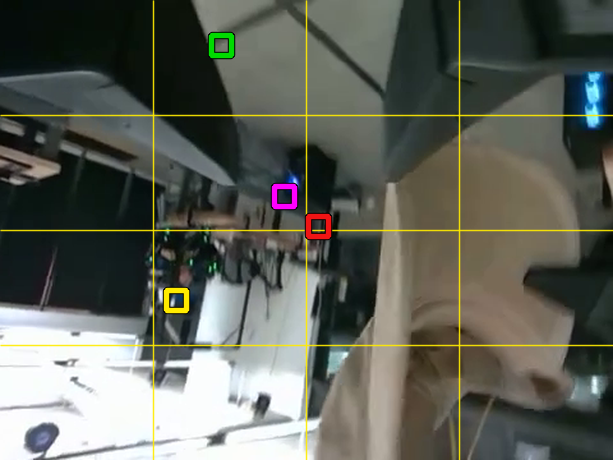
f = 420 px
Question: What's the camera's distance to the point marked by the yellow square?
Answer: About 4.40 m.

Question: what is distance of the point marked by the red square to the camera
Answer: About 3.97 m.

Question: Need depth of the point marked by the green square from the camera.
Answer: About 2.33 m.

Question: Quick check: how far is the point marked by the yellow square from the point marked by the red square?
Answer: About 1.69 m.

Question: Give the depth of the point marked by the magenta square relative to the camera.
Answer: About 3.65 m.

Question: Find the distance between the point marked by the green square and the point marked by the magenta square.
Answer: About 1.52 m.

